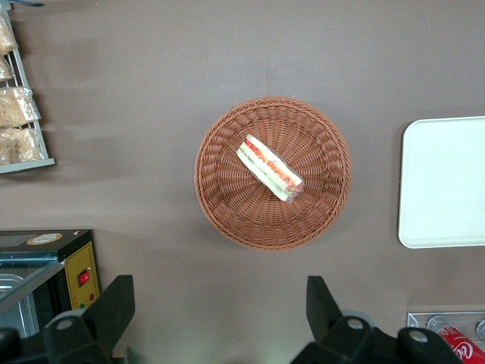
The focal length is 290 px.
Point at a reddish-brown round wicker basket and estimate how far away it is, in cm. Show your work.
Pixel: (220, 205)
Edges: (195, 174), (351, 174)
Size in pixels = 351 - 195 = 156 px
Real size ≈ 29.1 cm
Depth = focal length · real size / size in pixels = 290 · 29.1 / 156 = 54.1 cm
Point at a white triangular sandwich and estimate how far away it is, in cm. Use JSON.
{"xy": [270, 167], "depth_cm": 50.3}
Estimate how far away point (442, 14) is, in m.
0.535
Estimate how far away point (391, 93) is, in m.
0.565
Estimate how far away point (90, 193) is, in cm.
62.8
